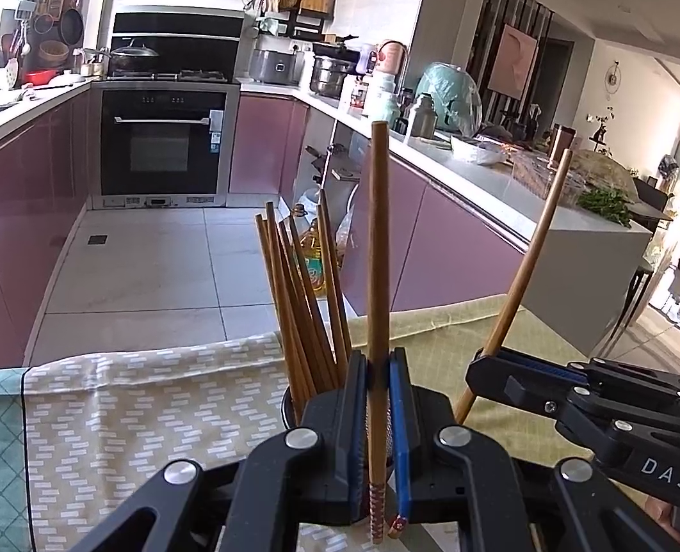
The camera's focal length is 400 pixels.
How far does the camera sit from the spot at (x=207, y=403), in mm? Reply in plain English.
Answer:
Relative to the camera, the spot at (x=207, y=403) sits at a depth of 334 mm.
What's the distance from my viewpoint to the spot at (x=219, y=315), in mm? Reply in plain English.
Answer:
The distance from the camera to the spot at (x=219, y=315) is 1569 mm.
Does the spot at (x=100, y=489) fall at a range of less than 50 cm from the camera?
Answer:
yes
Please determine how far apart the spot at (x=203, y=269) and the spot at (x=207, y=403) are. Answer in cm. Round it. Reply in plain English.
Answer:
A straight line from the spot at (x=203, y=269) to the spot at (x=207, y=403) would be 158 cm long.
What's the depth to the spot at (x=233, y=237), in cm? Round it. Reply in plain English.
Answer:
Along the camera's viewing axis, the spot at (x=233, y=237) is 215 cm out.
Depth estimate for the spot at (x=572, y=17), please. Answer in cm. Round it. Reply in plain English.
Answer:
Along the camera's viewing axis, the spot at (x=572, y=17) is 304 cm out.
